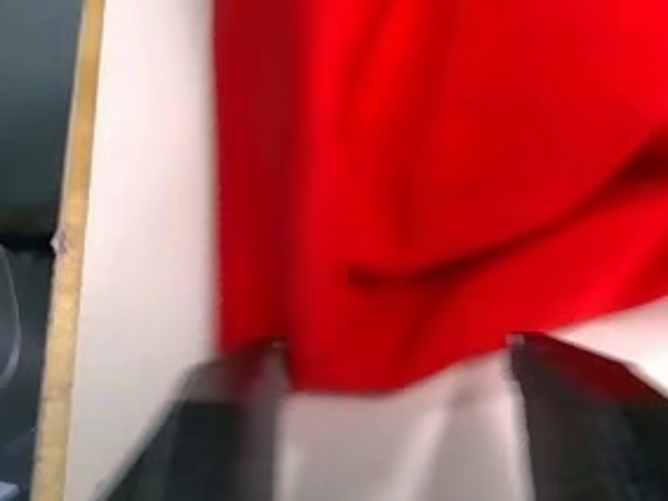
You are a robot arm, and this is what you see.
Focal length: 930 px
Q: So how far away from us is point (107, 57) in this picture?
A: 6.1 inches.
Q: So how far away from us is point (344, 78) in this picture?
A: 5.1 inches.
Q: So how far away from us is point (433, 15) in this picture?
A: 5.5 inches.
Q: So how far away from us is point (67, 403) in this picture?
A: 4.8 inches.
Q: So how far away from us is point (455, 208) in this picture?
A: 4.7 inches.
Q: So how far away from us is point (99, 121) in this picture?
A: 5.6 inches.
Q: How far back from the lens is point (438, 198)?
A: 4.8 inches.
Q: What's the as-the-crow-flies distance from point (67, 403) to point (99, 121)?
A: 1.8 inches.
